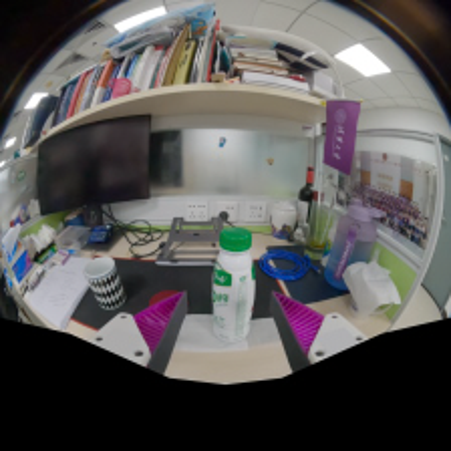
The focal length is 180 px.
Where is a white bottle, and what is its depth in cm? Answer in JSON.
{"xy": [234, 274], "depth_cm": 22.3}
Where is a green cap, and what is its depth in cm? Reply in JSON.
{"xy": [232, 240], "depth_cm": 22.0}
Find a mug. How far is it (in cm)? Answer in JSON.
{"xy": [101, 278], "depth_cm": 26.5}
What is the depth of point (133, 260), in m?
0.49
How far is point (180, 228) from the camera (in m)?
0.62
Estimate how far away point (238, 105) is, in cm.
47.3
